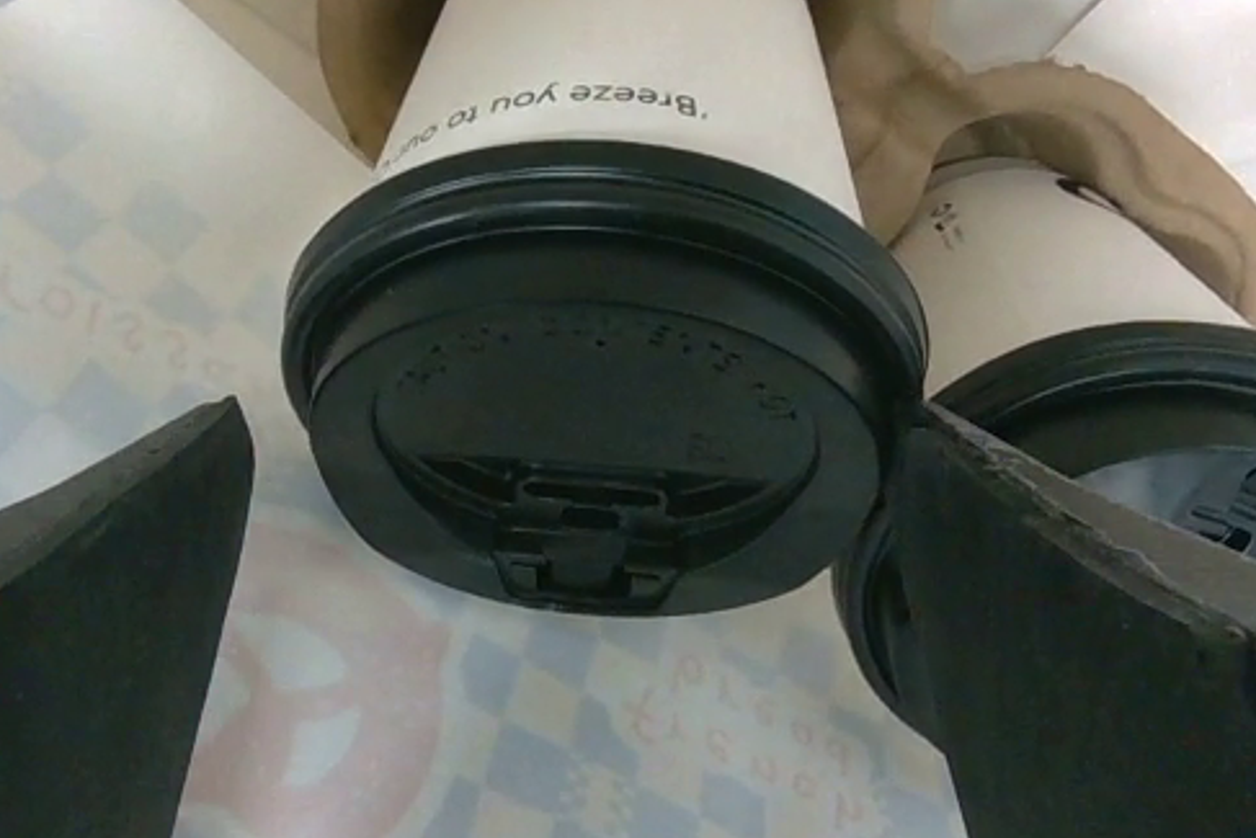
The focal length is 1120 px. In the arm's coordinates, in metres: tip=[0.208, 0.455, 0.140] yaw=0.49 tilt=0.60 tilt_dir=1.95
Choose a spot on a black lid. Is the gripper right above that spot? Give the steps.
Black lid: at (607, 346)
Spot straight below the gripper: (562, 425)
Gap right in the image ~ 0.004 m
Gap up in the image ~ 0.017 m
Image right, in the arm's axes = (cos(yaw), sin(yaw)) = (cos(0.49), sin(0.49)) = (0.882, 0.471)
Image up, in the arm's axes = (-sin(yaw), cos(yaw)) = (-0.471, 0.882)
Move = gap right * image right + gap up * image up = 0.004 * (0.882, 0.471) + 0.017 * (-0.471, 0.882) = (-0.004, 0.017) m
Target = tip + move = (0.208, 0.455) + (-0.004, 0.017) = (0.204, 0.472) m
Length of the move = sqrt((-0.004)**2 + 0.017**2) = 0.017 m
Lined up (within 0.02 m)? 0.017 < 0.02, so yes
